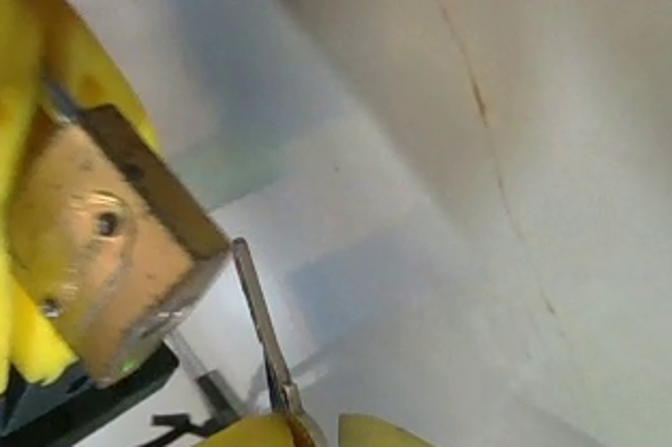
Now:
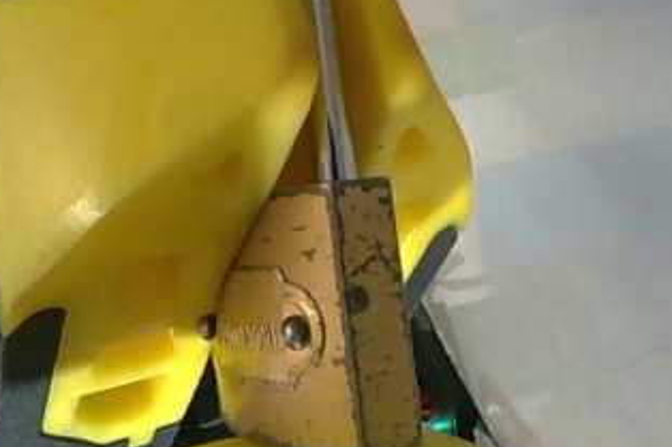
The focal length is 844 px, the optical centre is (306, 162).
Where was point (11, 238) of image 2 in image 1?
moved
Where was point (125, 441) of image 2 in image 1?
moved
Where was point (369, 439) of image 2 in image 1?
on the gripper
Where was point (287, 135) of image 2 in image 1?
moved
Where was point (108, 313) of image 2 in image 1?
moved
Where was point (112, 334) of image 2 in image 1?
moved
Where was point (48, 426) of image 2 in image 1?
moved
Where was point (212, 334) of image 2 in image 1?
moved
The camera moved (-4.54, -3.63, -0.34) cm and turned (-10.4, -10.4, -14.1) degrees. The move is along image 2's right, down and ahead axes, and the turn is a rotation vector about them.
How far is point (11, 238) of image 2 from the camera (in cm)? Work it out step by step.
Match in image 1: it moved, so can't triangulate
Depth by eye ~ 7.8 cm
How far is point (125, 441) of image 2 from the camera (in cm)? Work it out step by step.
Match in image 1: it moved, so can't triangulate
Depth by eye ~ 10.1 cm
